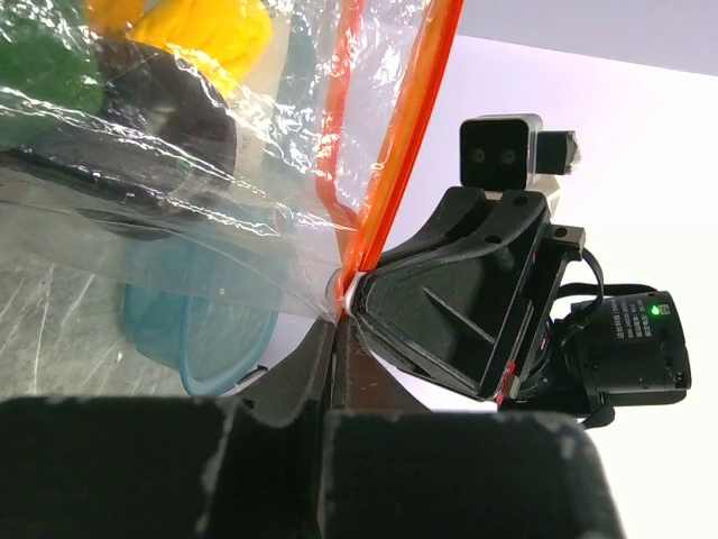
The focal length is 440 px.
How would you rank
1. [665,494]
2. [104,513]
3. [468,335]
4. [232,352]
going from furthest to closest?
[665,494], [232,352], [468,335], [104,513]

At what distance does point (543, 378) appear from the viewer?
0.874 feet

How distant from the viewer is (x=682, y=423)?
720 mm

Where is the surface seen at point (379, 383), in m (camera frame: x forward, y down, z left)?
(0.088, 0.022, -0.004)

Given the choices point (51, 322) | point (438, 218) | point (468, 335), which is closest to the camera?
point (468, 335)

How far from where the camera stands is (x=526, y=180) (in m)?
0.243

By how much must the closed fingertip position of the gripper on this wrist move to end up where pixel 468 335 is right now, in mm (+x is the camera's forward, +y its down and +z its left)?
(39, 9, -54)

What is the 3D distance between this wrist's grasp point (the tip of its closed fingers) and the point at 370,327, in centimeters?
1.1

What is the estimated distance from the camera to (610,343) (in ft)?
0.797

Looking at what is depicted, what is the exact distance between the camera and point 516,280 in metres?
0.200

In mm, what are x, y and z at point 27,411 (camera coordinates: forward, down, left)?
(33, 11, 25)

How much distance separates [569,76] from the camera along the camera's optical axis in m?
0.816

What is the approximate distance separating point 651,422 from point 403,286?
0.783 meters

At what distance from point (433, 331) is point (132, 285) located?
0.288 metres

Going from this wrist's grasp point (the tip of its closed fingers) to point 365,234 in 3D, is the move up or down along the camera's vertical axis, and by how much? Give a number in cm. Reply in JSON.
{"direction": "up", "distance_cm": 3.0}

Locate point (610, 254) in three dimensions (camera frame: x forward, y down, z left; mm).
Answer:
(784, -33, -456)

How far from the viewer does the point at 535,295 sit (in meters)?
0.210

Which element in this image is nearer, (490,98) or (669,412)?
(669,412)

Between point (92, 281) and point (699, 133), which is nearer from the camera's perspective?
point (92, 281)

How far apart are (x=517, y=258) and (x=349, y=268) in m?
0.095

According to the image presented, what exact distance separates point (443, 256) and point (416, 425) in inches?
5.67

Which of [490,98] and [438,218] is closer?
[438,218]

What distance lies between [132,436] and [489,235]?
0.595 ft

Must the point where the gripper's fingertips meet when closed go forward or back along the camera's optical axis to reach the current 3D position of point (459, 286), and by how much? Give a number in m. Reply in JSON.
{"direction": "forward", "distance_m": 0.037}

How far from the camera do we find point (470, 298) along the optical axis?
19.5 centimetres

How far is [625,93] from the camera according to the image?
31.33 inches

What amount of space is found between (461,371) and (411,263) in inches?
2.23
